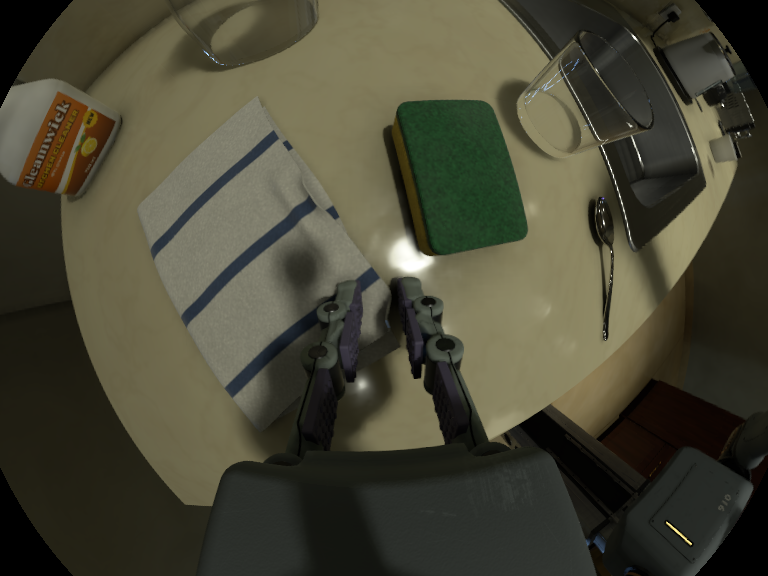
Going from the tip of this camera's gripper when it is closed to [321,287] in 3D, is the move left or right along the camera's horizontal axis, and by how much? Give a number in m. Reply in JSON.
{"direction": "left", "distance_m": 0.037}

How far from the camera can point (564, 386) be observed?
187 mm

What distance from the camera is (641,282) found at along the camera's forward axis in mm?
187

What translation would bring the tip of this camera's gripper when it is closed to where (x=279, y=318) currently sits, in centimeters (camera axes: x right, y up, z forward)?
(-6.7, -0.7, 1.8)

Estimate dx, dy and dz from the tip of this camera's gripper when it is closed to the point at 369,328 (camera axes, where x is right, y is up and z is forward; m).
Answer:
(-0.007, -0.013, 0.022)

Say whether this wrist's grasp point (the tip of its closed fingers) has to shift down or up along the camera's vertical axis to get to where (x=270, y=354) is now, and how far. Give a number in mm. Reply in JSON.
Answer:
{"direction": "down", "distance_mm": 33}

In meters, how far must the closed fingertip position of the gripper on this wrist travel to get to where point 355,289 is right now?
0.02

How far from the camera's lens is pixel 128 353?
149 millimetres

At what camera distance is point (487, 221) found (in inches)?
5.18

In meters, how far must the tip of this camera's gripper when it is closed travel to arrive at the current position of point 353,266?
0.04

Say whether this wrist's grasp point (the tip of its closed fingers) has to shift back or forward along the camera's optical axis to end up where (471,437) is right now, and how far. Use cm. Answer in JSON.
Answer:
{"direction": "back", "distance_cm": 7.4}

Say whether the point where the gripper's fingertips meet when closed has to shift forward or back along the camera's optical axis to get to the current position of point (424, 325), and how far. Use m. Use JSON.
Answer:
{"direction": "back", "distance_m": 0.032}

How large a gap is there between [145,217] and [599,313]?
15.96 inches

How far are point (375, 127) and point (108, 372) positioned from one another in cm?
35.5

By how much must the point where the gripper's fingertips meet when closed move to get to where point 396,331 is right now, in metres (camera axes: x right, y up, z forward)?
(0.010, -0.016, 0.027)

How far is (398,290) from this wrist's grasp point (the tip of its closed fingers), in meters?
0.02

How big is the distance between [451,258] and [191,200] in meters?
0.19

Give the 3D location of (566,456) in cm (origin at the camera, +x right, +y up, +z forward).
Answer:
(53.5, -49.4, 49.7)

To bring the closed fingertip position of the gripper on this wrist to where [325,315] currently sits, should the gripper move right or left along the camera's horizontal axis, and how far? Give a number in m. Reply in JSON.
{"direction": "left", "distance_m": 0.025}

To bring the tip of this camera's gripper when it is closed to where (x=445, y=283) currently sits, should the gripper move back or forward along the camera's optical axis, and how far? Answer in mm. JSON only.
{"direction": "forward", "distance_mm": 27}
